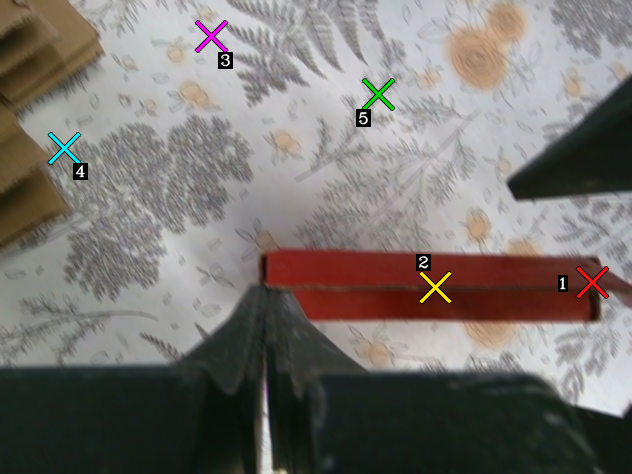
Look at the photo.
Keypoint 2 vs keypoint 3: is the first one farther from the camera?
nope
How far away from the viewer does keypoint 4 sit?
213 mm
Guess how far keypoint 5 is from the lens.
274 mm
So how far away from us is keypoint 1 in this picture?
157 mm
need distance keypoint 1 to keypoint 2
59 mm
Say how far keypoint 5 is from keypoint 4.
188 mm
